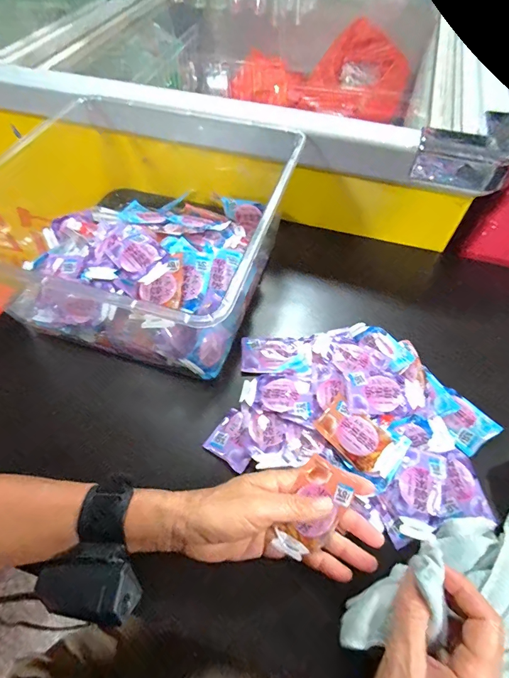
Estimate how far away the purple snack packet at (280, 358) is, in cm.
41.1
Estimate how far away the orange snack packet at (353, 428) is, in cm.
34.9
